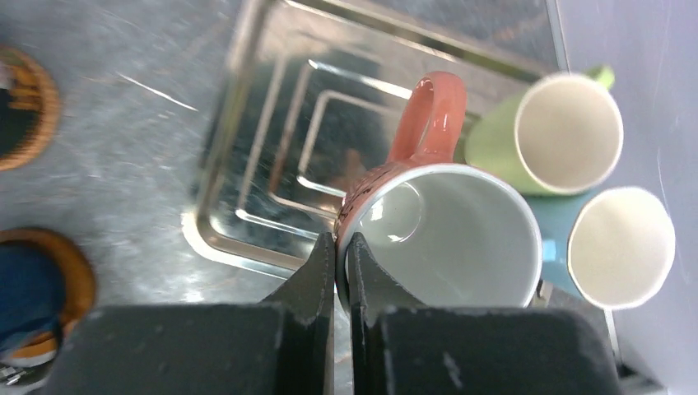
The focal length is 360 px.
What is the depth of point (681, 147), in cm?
29.5
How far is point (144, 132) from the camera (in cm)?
31.1
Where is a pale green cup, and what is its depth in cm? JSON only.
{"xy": [544, 143], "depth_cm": 29.6}
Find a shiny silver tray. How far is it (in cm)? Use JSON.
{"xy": [330, 59], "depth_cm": 32.4}
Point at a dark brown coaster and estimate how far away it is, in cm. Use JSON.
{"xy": [30, 106], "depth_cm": 28.1}
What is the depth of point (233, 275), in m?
0.322
